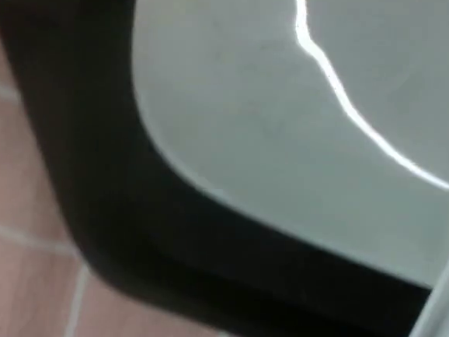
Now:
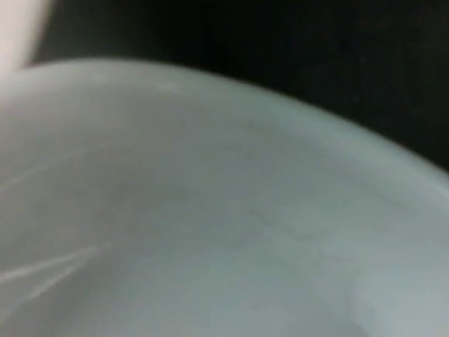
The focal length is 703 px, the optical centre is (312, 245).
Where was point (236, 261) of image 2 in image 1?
out of view
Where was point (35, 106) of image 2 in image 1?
out of view
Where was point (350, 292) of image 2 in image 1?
out of view
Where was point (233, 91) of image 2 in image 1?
out of view
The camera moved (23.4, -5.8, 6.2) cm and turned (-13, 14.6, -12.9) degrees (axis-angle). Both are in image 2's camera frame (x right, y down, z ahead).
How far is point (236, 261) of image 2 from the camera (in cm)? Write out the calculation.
Match in image 1: out of view, so can't triangulate
Depth ~ 12.1 cm
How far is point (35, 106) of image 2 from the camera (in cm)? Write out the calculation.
Match in image 1: out of view, so can't triangulate
Depth ~ 10.8 cm
